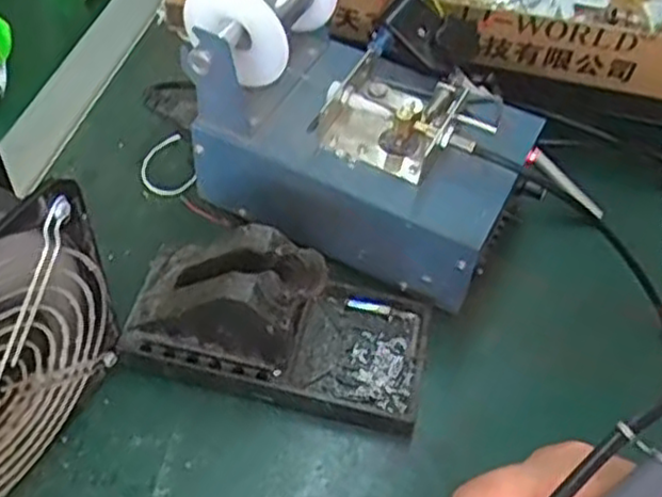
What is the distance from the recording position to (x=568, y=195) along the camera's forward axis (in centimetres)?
50.4

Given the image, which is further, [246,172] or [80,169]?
[80,169]

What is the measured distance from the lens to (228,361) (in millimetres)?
410

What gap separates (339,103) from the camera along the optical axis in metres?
0.44

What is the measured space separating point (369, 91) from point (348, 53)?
0.04 meters

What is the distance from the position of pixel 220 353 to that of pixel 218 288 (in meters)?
0.05

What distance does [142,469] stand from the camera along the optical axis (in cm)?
39.0

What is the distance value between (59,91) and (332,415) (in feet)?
1.02

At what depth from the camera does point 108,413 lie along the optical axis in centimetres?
40.7

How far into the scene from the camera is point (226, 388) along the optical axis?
0.42 m

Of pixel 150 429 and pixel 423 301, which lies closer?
pixel 150 429

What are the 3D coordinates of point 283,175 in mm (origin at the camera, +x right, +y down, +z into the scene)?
(-27, -41, 435)

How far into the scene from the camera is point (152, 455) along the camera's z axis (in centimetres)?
39.5

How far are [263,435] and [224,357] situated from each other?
4.5cm

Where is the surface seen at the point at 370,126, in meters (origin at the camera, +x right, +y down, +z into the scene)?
(0.023, -0.071, 0.452)

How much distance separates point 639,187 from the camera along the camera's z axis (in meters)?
0.54

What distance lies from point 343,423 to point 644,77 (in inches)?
12.51

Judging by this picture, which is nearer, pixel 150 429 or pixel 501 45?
pixel 150 429

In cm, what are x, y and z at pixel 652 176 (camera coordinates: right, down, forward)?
(21.8, -4.9, 53.4)

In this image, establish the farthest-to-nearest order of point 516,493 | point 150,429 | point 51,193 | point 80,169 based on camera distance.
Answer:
1. point 80,169
2. point 150,429
3. point 51,193
4. point 516,493

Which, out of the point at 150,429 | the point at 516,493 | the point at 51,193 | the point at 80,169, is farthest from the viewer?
the point at 80,169

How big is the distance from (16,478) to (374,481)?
173mm

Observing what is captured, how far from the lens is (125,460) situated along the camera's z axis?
15.45 inches
